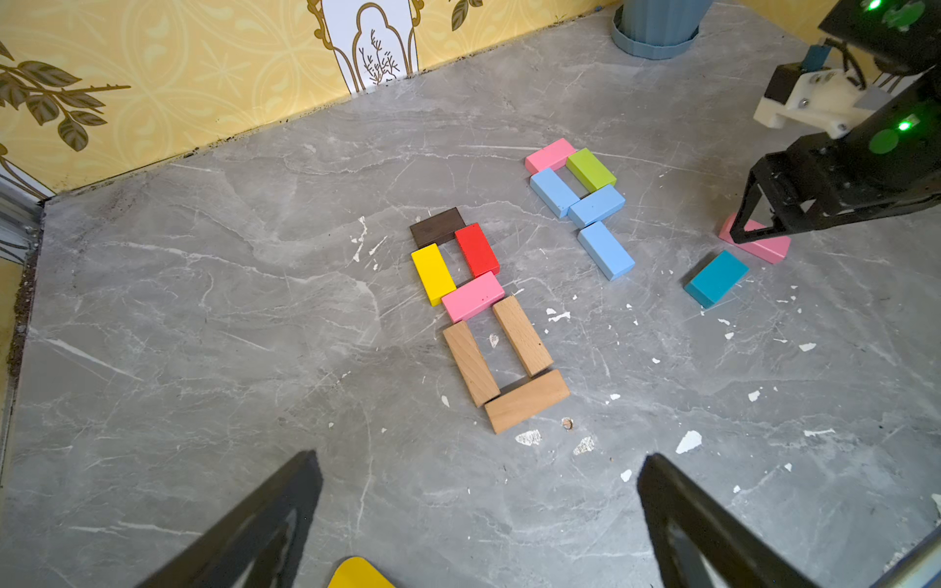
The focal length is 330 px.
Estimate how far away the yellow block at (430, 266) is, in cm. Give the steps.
True size ≈ 5.7 cm
Edges: (423, 248), (443, 295)
Size in pixels = √((443 − 423)² + (295 − 248)²) = 51 px
Depth = focal length × true size / size in pixels = 330 × 5.7 / 51 = 36.9 cm
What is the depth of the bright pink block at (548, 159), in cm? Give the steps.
True size ≈ 6.4 cm
Edges: (528, 170), (572, 147)
Size in pixels = √((572 − 528)² + (170 − 147)²) = 50 px
Depth = focal length × true size / size in pixels = 330 × 6.4 / 50 = 42.2 cm
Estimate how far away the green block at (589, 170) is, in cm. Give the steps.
True size ≈ 5.5 cm
Edges: (573, 154), (604, 186)
Size in pixels = √((604 − 573)² + (186 − 154)²) = 45 px
Depth = focal length × true size / size in pixels = 330 × 5.5 / 45 = 40.3 cm
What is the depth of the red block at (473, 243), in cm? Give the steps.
True size ≈ 5.6 cm
Edges: (466, 227), (487, 272)
Size in pixels = √((487 − 466)² + (272 − 227)²) = 50 px
Depth = focal length × true size / size in pixels = 330 × 5.6 / 50 = 37.0 cm
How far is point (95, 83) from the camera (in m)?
0.40
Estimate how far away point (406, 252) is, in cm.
38.0
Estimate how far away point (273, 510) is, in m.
0.08
